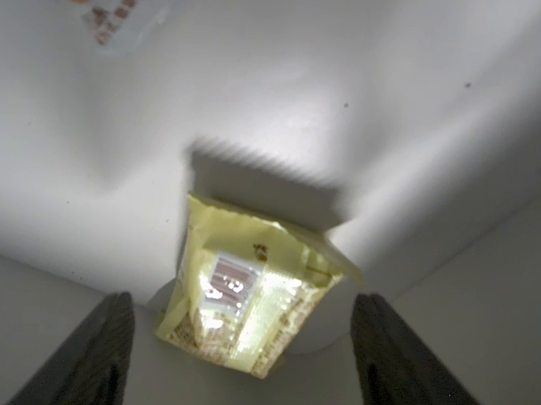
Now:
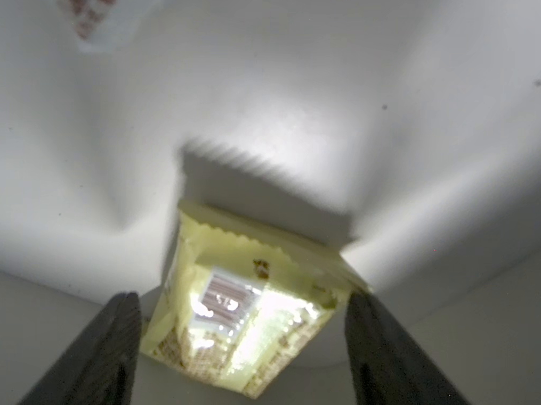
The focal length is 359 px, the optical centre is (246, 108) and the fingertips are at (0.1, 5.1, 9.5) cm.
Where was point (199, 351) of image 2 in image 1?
[210, 331]
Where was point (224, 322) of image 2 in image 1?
[231, 302]
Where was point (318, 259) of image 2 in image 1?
[309, 243]
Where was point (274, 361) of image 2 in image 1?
[277, 339]
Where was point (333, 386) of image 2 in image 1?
[334, 368]
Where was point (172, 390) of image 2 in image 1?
[181, 373]
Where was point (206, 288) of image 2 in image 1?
[213, 270]
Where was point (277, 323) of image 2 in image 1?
[277, 302]
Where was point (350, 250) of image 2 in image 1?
[336, 232]
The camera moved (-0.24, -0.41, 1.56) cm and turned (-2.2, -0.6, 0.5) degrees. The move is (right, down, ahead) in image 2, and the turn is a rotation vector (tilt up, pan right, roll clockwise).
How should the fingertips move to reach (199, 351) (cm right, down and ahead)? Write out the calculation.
Same point in image 1: (210, 331)
Lens distortion: small
Without the rotation = (210, 331) rotated by (2.2, 0.6, -0.5) degrees = (216, 312)
Parallax in y = 312 - 351 = -39 px
Pixels from centre = 312 - 108 = 204 px
Depth = (focal length * move down - pixels from centre * move ahead) / parallax = (359 * (-0.41) - 204 * 1.56) / (-39) = (-147.19 - 318.24) / (-39) = -465.43 / (-39) = 11.9 cm
Right of the camera ≈ -1.5 cm
Down from the camera ≈ 7.5 cm
Offset = (right, down, depth) - fingertips = (-1.5, 7.5, 11.9) - (0.1, 5.1, 9.5) = (-1.6, 2.4, 2.4) cm
Between the fingers? no
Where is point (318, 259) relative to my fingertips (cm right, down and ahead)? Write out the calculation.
Same point in image 1: (309, 243)
Lens distortion: small
Without the rotation = (309, 243) rotated by (2.2, 0.6, -0.5) degrees = (313, 227)
Parallax in y = 227 - 259 = -32 px
Pixels from centre = 227 - 108 = 119 px
Depth = (focal length * move down - pixels from centre * move ahead) / parallax = (359 * (-0.41) - 119 * 1.56) / (-32) = (-147.19 - 185.64) / (-32) = -332.83 / (-32) = 10.4 cm
Right of the camera ≈ 2.1 cm
Down from the camera ≈ 4.1 cm
Offset = (right, down, depth) - fingertips = (2.1, 4.1, 10.4) - (0.1, 5.1, 9.5) = (2.0, -1.0, 0.9) cm
Between the fingers? maybe
